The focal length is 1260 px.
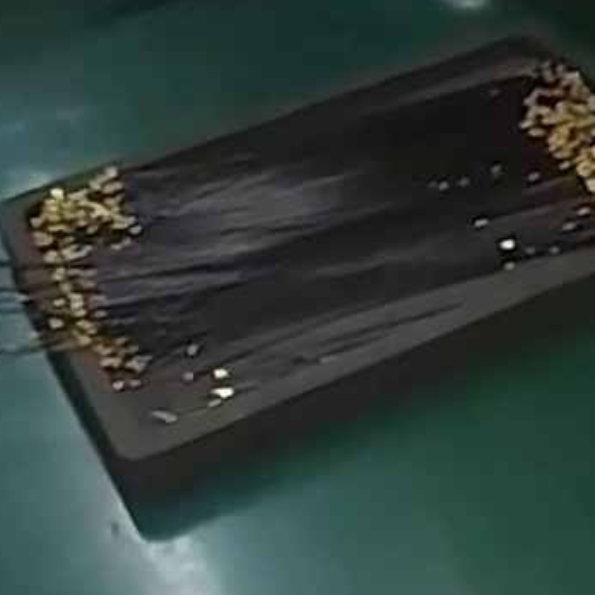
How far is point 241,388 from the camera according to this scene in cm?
42.2

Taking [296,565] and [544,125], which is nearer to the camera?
[296,565]

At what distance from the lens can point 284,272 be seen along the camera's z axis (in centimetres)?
45.4

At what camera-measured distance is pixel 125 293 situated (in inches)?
17.79

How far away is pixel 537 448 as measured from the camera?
15.47 inches

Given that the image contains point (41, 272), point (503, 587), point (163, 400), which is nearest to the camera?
point (503, 587)

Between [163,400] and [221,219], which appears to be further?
[221,219]

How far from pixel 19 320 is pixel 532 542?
0.19m

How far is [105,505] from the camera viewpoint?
1.323 feet

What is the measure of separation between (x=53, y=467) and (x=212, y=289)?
0.278 ft

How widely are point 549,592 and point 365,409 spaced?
0.271ft

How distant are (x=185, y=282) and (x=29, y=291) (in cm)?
5.6

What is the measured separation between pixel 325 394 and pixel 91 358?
0.08 m

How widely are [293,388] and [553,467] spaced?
3.39 inches

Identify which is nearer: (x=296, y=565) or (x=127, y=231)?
(x=296, y=565)

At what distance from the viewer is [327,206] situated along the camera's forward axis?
0.48 meters

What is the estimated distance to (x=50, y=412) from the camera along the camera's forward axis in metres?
0.42

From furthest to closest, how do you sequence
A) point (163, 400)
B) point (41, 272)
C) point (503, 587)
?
point (41, 272)
point (163, 400)
point (503, 587)

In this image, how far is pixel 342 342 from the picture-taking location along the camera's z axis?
429 mm

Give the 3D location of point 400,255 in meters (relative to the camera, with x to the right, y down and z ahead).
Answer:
(0.037, -0.015, 0.454)

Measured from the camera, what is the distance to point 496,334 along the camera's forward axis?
41.9cm

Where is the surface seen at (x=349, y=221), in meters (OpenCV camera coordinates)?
(0.019, -0.028, 0.471)

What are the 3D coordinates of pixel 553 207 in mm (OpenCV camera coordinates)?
(93, -32, 461)
